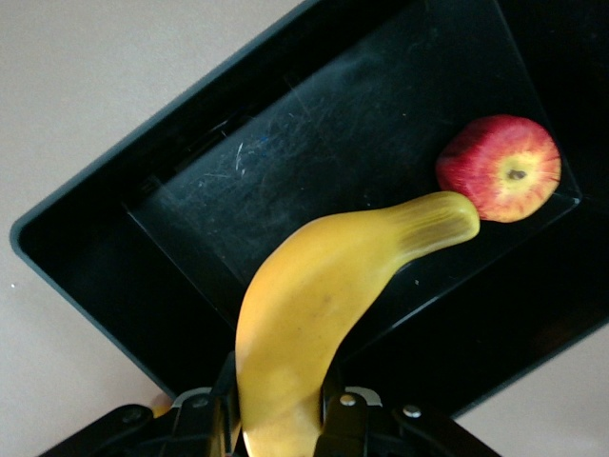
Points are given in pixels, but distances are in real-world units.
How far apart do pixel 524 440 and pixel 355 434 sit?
0.385m

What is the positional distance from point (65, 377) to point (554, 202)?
0.431m

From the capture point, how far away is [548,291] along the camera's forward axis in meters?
0.254

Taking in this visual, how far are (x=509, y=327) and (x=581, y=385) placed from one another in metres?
0.196

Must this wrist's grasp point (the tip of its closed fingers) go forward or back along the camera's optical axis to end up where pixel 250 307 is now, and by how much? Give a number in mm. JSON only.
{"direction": "back", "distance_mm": 29}

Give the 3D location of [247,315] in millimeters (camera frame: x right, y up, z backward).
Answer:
(-22, -30, -135)

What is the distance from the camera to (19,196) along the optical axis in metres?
0.261

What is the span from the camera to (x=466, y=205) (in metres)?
0.134

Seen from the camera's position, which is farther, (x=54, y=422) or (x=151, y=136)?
(x=54, y=422)

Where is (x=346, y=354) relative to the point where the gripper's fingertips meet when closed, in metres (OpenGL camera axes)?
(0.045, -0.044, -0.156)

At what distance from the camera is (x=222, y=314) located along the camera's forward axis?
300 millimetres

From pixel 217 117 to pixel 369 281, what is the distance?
0.534 feet

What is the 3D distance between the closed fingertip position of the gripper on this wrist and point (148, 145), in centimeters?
12.9

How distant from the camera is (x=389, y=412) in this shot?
118 mm

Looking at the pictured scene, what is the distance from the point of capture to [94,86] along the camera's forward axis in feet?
0.806

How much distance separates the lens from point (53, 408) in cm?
31.0

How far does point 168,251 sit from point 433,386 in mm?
213

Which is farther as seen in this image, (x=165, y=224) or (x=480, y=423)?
(x=480, y=423)

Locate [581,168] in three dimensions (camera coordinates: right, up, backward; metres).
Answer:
(0.215, 0.050, -0.286)

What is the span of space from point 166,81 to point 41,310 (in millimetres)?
202

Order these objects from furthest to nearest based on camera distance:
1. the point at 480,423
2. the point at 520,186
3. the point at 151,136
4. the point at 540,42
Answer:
the point at 480,423 → the point at 540,42 → the point at 520,186 → the point at 151,136

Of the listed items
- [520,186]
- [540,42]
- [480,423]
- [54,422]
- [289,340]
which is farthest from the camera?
[480,423]

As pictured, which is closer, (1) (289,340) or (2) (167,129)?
(1) (289,340)

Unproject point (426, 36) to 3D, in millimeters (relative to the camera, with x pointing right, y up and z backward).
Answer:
(84, 138, -258)

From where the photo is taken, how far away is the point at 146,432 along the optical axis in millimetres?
107

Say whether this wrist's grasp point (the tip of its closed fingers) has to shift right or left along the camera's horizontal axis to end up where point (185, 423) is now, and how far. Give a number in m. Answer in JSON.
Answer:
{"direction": "left", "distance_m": 0.025}

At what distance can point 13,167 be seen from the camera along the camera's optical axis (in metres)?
0.255
